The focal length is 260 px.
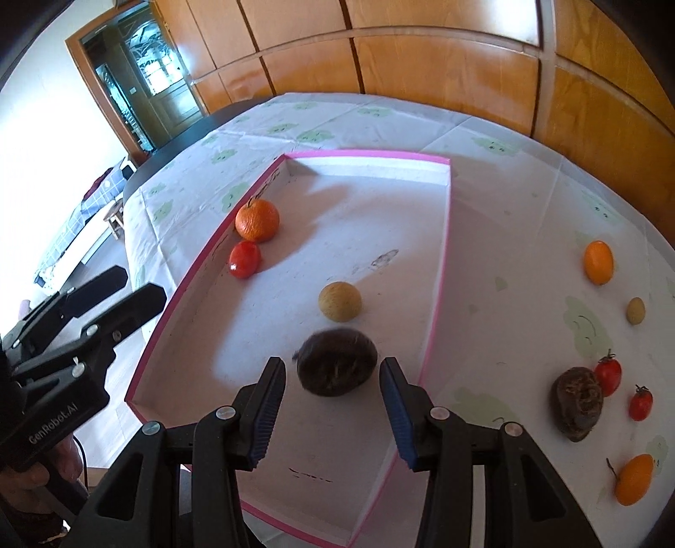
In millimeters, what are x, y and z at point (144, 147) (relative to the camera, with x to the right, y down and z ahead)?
(-2994, -2342, 2798)

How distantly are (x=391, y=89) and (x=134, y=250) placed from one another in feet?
1.859

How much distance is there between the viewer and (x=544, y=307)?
150 mm

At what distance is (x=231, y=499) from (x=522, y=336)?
0.615 ft

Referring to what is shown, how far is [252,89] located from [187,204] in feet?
2.363

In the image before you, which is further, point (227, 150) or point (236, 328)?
point (227, 150)

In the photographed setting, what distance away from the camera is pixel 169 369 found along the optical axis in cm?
18.3

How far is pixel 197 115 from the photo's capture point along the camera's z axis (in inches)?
120.63

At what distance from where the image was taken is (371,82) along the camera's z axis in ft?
1.371

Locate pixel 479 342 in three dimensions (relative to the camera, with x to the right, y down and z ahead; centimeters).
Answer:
(9.8, 3.2, 15.1)

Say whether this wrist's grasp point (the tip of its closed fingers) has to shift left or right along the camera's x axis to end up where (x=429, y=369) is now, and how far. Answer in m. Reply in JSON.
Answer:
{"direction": "right", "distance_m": 0.060}

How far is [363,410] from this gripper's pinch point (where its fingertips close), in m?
0.038

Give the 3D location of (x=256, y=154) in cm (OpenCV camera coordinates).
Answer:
(-12.1, -22.2, 35.7)

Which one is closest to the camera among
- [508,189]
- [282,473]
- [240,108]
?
[282,473]

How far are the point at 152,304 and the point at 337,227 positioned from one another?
0.160 m

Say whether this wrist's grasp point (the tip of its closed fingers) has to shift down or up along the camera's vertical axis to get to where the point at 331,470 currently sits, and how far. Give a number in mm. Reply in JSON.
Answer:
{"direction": "down", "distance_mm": 66}

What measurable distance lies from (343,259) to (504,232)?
14.8 cm

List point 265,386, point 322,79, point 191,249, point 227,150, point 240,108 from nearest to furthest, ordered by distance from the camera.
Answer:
point 265,386 → point 191,249 → point 227,150 → point 322,79 → point 240,108

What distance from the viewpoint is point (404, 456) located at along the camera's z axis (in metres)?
0.070

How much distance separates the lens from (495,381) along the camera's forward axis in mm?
135

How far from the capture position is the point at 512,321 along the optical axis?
152 mm

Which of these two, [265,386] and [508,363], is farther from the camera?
[508,363]

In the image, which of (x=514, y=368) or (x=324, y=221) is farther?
(x=324, y=221)

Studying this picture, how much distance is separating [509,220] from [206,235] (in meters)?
0.319

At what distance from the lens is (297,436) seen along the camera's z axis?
0.140 meters

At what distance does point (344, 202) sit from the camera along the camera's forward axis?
0.237 metres

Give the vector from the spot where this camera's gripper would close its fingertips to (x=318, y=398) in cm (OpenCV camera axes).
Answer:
(-1.0, 2.8, 2.1)
